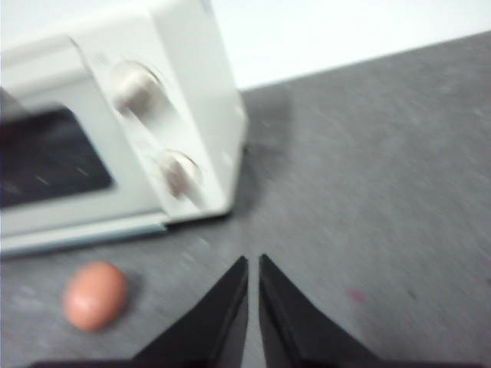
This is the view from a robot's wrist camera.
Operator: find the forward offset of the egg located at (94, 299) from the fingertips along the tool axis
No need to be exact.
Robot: Approximately 120 mm
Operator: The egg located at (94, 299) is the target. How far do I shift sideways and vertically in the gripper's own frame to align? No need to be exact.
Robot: Left by 125 mm, down by 114 mm
